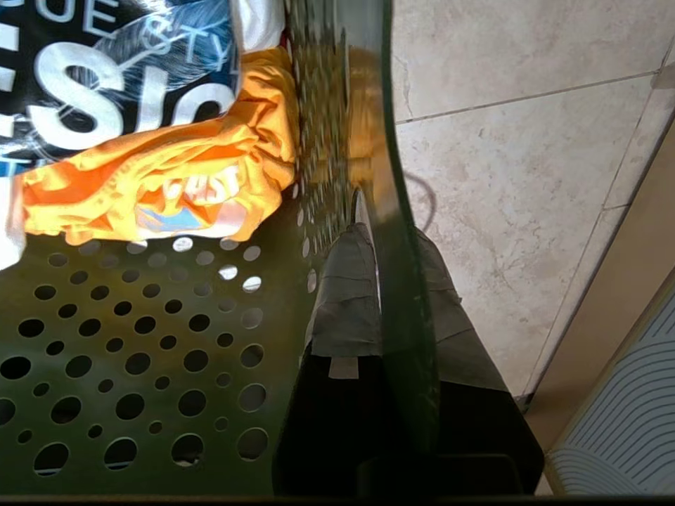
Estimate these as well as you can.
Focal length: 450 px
How far does pixel (652, 254) lie from the point of view of this shot (cm)? Round it.
Around 57cm
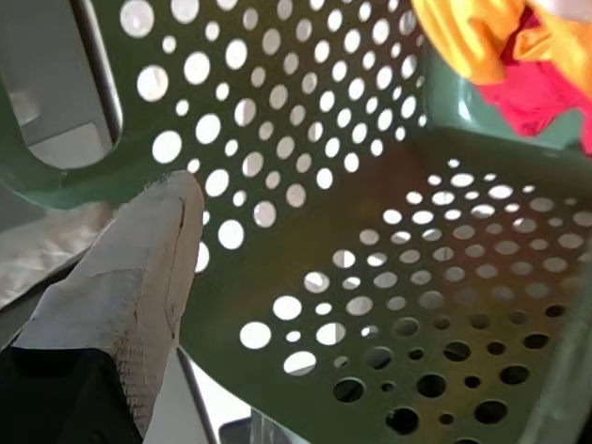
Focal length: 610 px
How far does pixel (107, 177) lie from the point of view of this shot (cm)? Round it.
Around 33cm
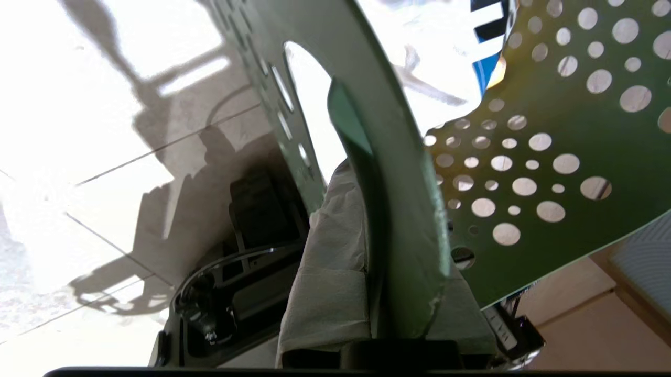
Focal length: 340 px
How far does pixel (44, 200) lie from the point of view of this shot (cm)? Round it.
Around 39cm
